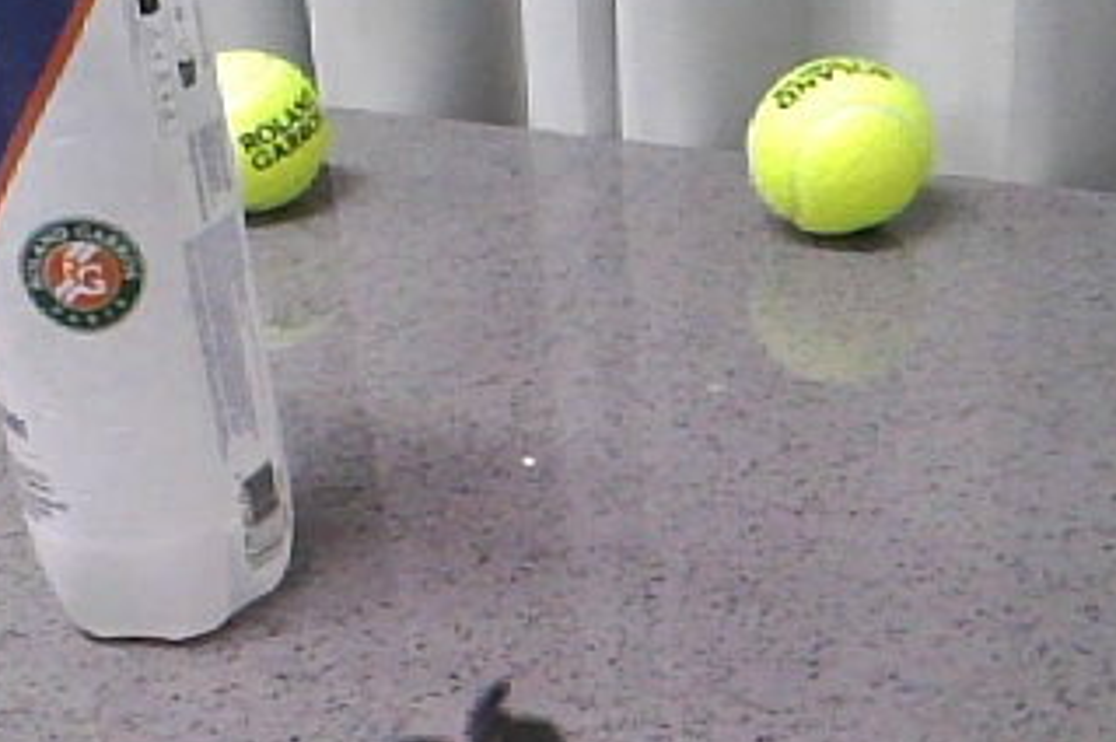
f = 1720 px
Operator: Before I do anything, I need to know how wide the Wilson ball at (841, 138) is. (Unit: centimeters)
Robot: 6.8
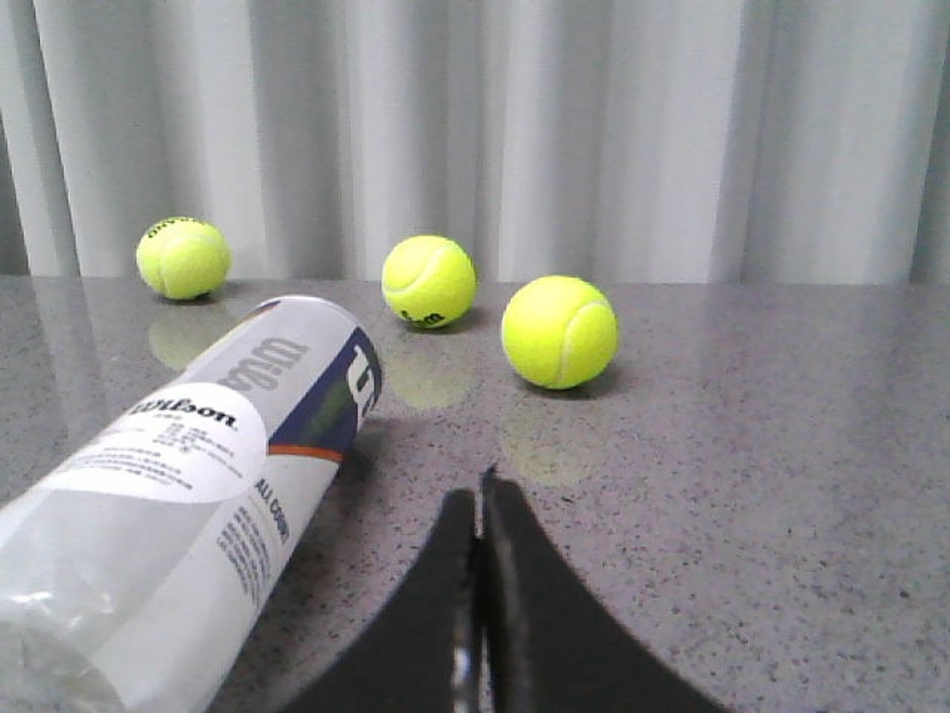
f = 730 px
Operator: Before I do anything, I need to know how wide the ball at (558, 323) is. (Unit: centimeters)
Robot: 6.6
